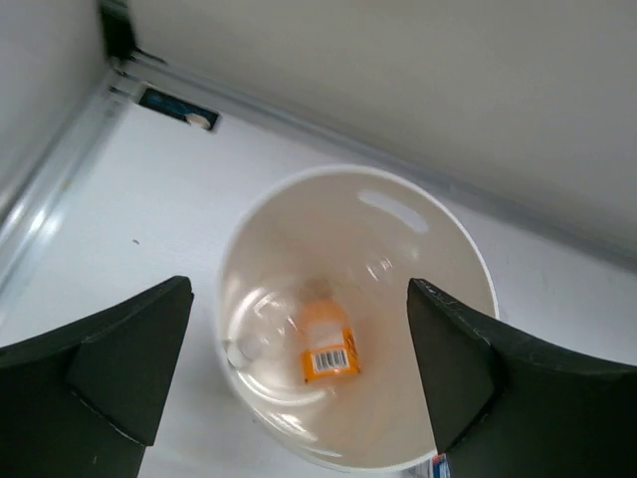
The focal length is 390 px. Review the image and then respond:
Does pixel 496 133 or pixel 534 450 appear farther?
pixel 496 133

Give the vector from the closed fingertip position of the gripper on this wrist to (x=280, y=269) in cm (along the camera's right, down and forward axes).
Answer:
(-2.6, 1.0, 24.5)

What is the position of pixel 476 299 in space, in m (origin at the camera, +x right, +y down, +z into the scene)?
(0.118, 0.040, 0.278)

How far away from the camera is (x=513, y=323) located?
55.5 cm

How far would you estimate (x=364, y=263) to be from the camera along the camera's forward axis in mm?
366

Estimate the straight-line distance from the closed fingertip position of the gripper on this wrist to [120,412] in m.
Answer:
0.072

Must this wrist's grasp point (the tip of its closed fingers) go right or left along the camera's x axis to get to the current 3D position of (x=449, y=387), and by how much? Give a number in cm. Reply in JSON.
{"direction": "right", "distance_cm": 4.2}

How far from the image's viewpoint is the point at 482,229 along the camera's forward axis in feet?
1.949

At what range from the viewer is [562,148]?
1.588 feet

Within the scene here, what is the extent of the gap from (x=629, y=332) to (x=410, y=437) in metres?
0.553

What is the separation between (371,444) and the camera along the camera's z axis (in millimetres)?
275

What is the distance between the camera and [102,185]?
471 millimetres

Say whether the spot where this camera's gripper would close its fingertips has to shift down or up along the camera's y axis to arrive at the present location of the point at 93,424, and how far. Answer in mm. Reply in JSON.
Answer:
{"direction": "down", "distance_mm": 24}

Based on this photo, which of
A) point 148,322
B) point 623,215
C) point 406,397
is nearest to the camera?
point 148,322

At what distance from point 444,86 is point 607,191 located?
28.5 cm

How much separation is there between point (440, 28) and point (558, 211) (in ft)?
1.210

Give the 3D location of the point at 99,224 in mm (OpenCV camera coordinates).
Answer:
(-249, -21, 456)

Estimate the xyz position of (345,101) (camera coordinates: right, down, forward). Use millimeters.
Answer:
(47, -191, 525)

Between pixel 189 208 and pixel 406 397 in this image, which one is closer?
pixel 406 397

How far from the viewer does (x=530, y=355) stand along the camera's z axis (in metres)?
0.075

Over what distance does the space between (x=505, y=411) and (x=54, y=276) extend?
18.77 inches

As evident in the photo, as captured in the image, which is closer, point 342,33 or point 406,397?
point 406,397

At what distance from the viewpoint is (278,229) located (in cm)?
30.0

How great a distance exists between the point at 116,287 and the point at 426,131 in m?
0.436

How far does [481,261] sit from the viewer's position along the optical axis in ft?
0.910

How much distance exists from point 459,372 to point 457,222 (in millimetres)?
206

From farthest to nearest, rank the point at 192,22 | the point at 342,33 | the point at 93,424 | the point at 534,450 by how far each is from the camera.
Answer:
the point at 192,22 > the point at 342,33 > the point at 93,424 > the point at 534,450
